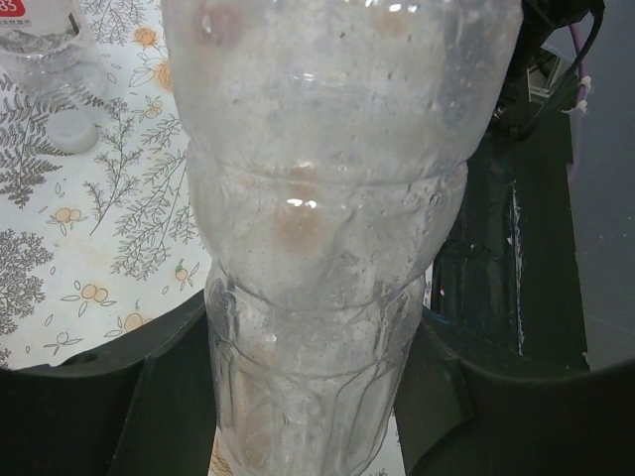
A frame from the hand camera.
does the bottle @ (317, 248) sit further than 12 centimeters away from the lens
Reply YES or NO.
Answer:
NO
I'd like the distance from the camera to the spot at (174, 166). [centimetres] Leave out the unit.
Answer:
29.8
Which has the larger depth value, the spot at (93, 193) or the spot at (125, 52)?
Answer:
spot at (125, 52)
